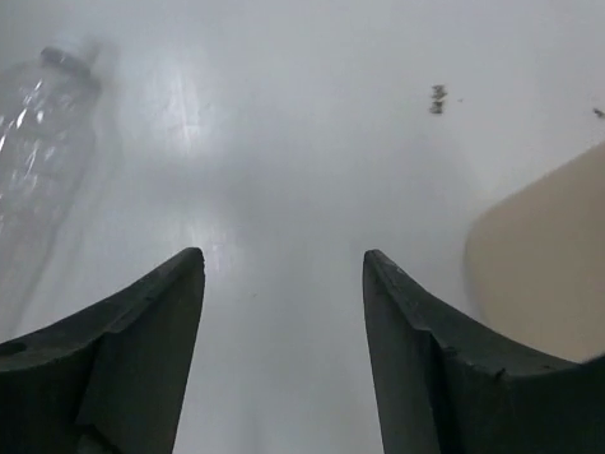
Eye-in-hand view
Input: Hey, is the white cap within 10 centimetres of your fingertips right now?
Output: No.
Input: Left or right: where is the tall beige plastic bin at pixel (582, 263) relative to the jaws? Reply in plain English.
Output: The tall beige plastic bin? right.
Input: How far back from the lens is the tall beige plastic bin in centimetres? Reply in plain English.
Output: Somewhere near 26.2 centimetres.
